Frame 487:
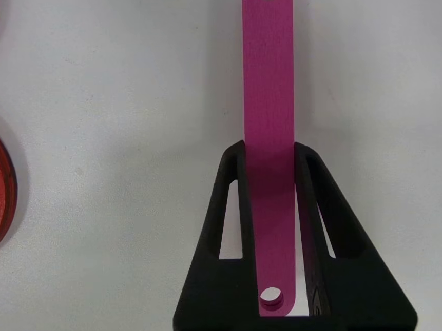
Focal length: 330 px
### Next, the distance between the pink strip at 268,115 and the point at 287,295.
Approx. 2.6 inches.

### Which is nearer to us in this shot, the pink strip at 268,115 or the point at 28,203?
The pink strip at 268,115.

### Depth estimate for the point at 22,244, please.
Approx. 5.5 inches.

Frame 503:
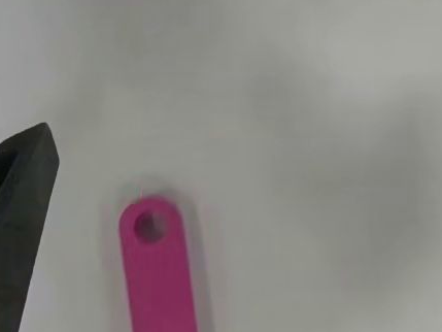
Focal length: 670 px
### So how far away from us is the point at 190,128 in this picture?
Approx. 8.0 inches.

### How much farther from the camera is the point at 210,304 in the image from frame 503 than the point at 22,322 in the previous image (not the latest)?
2.1 inches.

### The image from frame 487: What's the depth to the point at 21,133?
Approx. 5.3 inches.

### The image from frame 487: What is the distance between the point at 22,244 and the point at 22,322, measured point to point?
Approx. 1.4 inches.

